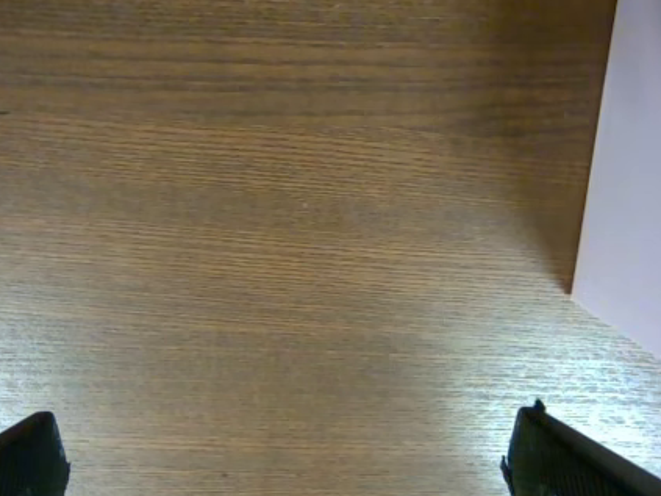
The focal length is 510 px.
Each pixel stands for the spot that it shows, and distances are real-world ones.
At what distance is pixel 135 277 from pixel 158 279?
0.011 meters

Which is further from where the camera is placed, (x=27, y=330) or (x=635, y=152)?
(x=27, y=330)

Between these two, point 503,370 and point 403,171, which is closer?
point 403,171

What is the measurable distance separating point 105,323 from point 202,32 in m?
0.142

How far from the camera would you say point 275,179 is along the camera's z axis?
22.8cm

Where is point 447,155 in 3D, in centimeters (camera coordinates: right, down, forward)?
(5.2, -4.1, 23.3)

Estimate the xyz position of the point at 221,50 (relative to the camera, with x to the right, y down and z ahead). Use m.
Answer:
(-0.046, -0.083, 0.212)

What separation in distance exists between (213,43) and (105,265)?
11.2cm

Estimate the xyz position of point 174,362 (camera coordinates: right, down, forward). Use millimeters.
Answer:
(-78, 57, 248)

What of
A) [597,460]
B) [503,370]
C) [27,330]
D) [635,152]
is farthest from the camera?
[503,370]

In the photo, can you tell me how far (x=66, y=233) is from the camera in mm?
226

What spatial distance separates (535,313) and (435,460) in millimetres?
96

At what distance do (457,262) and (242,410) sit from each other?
0.430ft

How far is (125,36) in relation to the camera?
20.7 cm

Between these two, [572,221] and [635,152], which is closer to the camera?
[635,152]

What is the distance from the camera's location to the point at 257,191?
229 millimetres

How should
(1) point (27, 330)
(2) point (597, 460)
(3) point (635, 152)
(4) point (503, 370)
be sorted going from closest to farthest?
1. (2) point (597, 460)
2. (3) point (635, 152)
3. (1) point (27, 330)
4. (4) point (503, 370)

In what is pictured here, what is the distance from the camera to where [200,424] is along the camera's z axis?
258mm

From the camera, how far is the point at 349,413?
0.867 ft

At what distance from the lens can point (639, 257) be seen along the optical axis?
208mm

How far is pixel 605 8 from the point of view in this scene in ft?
0.731

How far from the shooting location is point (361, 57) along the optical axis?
21.8 centimetres

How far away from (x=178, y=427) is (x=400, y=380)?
0.118m
